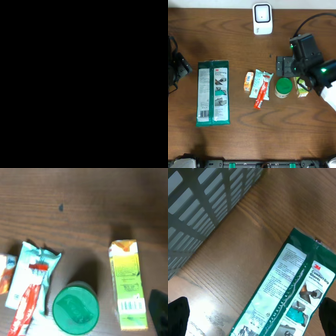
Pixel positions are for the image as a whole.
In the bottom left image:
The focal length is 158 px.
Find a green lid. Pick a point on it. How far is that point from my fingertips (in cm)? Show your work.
Where the fingertips would meet: at (66, 305), depth ≈ 9.5 cm
Green lid: at (75, 310), depth ≈ 21.2 cm
Ahead = object depth − fingertip depth = 21.2 − 9.5 = 11.7 cm
Right of the fingertips ≈ 1.3 cm
Down from the fingertips ≈ 4.9 cm
Total distance = √(ahead² + right² + down²) = √(11.7² + 1.3² + 4.9²) = 12.8 cm
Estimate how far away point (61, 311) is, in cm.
21.4
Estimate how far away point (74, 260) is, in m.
0.305
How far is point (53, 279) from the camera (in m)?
0.307
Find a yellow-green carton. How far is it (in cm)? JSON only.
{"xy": [126, 282], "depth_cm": 23.6}
